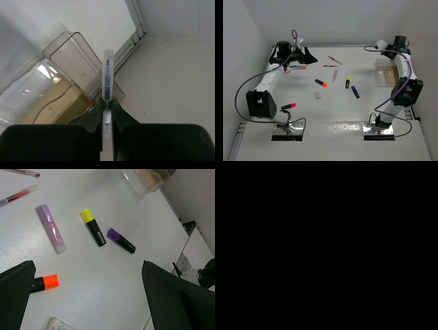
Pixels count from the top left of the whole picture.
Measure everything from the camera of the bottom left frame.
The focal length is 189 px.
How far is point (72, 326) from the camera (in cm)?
40.5
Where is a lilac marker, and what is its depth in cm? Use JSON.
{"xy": [51, 229], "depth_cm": 42.2}
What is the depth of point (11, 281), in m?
0.111
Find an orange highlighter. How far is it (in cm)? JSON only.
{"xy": [47, 282], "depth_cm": 38.2}
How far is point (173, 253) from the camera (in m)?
0.697
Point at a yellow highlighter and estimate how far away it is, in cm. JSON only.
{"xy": [93, 227], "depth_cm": 49.0}
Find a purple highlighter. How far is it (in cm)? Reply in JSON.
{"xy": [121, 240], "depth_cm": 53.4}
